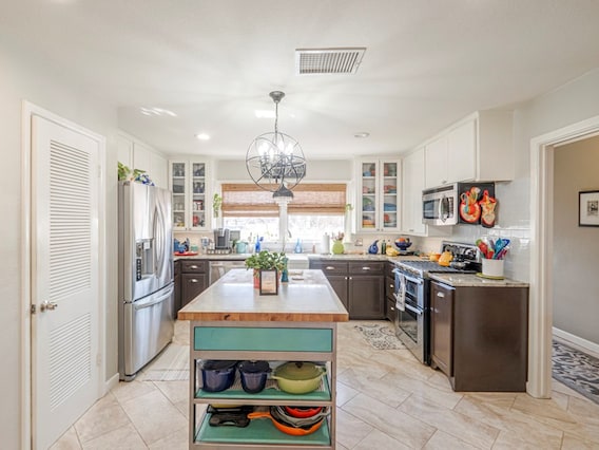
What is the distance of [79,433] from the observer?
6.91 ft

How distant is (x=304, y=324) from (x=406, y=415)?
128 centimetres

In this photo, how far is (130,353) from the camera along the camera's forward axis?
2.83 metres

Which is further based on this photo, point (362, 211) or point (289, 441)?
point (362, 211)

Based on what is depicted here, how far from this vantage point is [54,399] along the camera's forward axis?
2017 mm

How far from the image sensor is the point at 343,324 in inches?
176

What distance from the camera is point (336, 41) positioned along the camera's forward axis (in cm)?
184

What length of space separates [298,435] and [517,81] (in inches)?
113

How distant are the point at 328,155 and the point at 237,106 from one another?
250cm

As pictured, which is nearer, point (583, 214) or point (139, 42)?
point (139, 42)

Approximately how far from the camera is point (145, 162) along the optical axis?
421cm

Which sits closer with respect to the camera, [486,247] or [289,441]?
[289,441]

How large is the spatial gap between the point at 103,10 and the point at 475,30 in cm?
192

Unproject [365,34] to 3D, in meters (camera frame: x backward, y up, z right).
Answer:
(-1.77, 1.05, 0.36)

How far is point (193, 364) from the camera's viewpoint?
6.02 feet

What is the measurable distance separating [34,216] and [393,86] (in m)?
2.59

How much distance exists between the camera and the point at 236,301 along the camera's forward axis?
2.05m

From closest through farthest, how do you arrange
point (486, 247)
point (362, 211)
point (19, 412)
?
point (19, 412)
point (486, 247)
point (362, 211)

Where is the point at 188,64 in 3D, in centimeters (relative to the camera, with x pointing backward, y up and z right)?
(-207, 106, -74)

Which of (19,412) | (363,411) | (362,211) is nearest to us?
(19,412)

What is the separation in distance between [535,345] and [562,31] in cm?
235

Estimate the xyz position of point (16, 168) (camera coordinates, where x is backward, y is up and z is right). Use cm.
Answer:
(-175, 32, -162)

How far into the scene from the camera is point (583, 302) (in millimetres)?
3776
